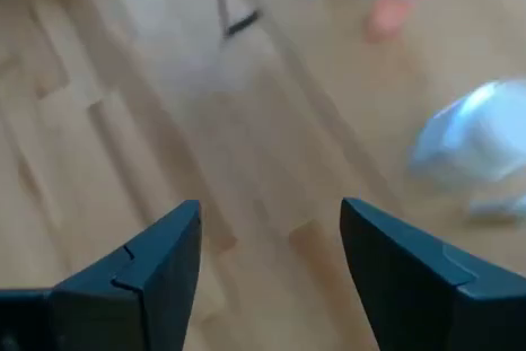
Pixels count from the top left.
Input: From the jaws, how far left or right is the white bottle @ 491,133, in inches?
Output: 4.5 inches right
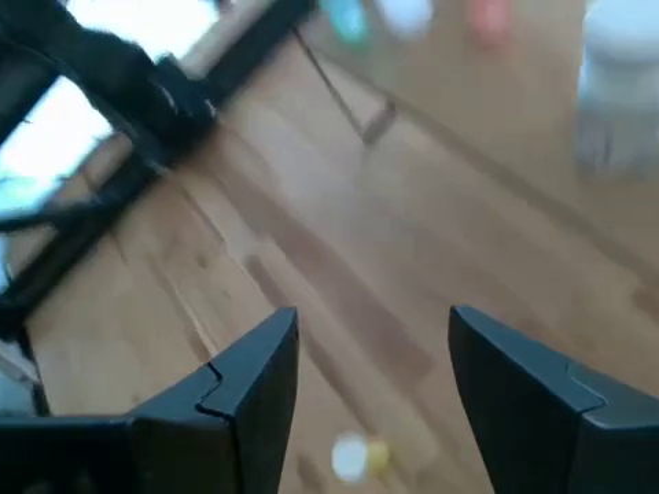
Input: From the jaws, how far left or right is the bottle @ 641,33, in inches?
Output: 3.9 inches right
